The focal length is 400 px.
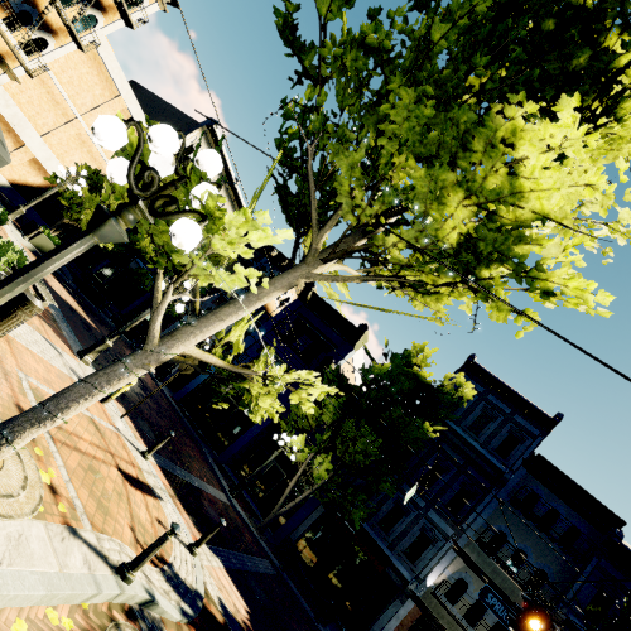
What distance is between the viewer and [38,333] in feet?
30.6

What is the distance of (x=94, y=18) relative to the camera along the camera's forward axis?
18.4 m

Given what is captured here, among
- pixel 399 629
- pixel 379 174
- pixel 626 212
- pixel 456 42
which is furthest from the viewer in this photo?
pixel 399 629

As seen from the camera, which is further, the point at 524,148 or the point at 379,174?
the point at 379,174

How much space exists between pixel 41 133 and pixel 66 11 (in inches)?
260

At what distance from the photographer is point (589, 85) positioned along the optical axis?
15.3ft

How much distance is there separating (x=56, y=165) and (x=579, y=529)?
32491 millimetres

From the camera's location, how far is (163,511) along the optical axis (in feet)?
28.8

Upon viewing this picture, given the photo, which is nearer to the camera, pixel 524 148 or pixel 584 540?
pixel 524 148

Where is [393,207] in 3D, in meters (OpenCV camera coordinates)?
(0.98, -1.37, 5.12)

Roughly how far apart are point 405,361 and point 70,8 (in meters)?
22.3

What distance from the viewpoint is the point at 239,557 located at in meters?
11.8

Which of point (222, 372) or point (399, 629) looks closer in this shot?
point (222, 372)

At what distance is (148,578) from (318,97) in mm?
6815

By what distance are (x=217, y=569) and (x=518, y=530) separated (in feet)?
50.8

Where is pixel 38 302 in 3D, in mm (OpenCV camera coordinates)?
(-4974, -245, 7118)

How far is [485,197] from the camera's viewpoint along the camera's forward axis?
13.2 ft

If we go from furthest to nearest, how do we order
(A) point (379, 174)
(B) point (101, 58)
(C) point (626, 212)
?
(B) point (101, 58) > (C) point (626, 212) > (A) point (379, 174)

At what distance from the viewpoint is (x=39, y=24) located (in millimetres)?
16198

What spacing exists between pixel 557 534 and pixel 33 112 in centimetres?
3220

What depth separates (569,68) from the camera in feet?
14.5

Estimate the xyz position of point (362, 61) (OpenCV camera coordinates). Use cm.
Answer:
(43, -234, 370)

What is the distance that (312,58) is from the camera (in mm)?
3933
